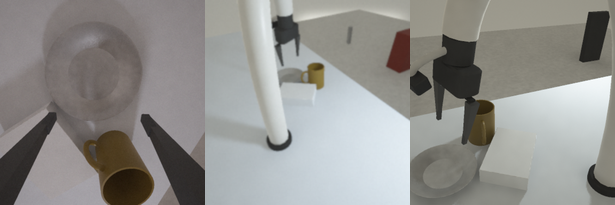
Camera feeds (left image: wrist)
- the box alignment move from the tool axis: left: 8 centimetres / down: 12 centimetres
- the mug left/right of gripper: right
- Camera frame vertical offset sign from the gripper's centerline for the mug: down
- jaw tips to the mug forward along the gripper's axis: 2 centimetres
